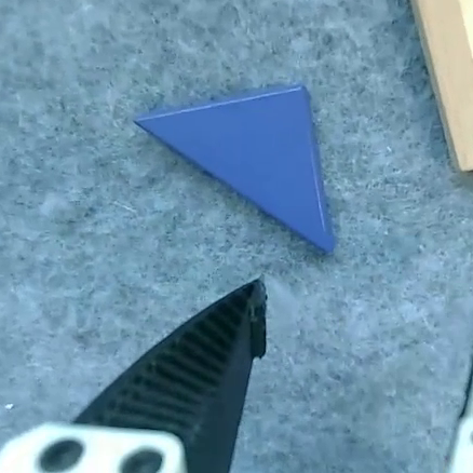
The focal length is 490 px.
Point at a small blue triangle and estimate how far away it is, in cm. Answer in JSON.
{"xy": [251, 138], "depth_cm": 12.5}
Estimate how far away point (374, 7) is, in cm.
12.4
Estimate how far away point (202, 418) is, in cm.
8.3
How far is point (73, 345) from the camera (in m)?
0.15
